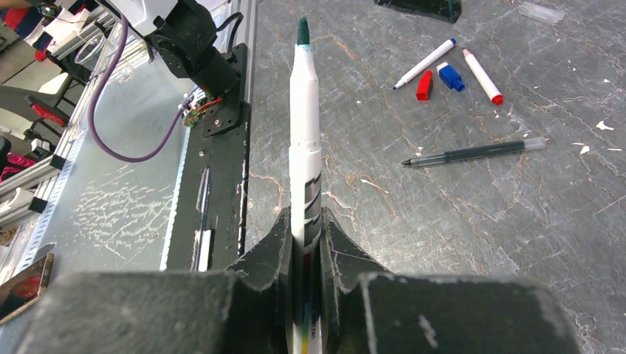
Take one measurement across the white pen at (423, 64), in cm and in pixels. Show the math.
Physical size ~ 8.4 cm
Edge pixels: (393, 89), (454, 40)
Size in pixels = sqrt((454 - 393)**2 + (89 - 40)**2) = 78 px
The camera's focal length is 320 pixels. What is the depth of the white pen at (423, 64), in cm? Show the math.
Distance from the camera = focal length * physical size / size in pixels = 320 * 8.4 / 78 = 34.5 cm
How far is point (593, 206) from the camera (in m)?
0.231
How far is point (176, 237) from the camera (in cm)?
42.0
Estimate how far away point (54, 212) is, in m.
0.618
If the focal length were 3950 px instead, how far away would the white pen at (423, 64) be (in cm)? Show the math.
Distance from the camera = focal length * physical size / size in pixels = 3950 * 8.4 / 78 = 425.4 cm
